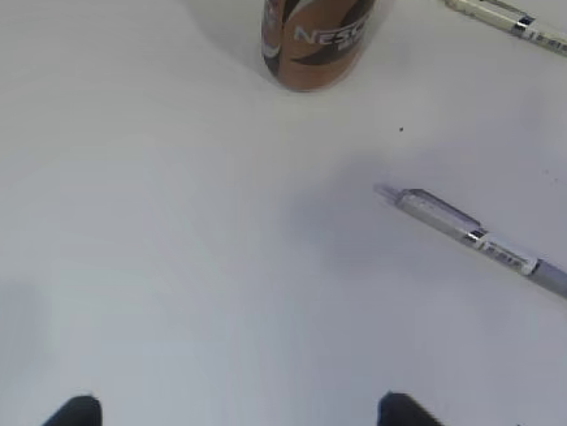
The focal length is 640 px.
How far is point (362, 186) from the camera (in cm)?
37.3
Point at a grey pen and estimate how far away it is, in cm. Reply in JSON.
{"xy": [500, 253], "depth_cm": 36.1}
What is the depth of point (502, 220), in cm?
36.9
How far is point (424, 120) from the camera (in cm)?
38.2
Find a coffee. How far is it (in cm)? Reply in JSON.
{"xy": [320, 30], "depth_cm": 32.0}
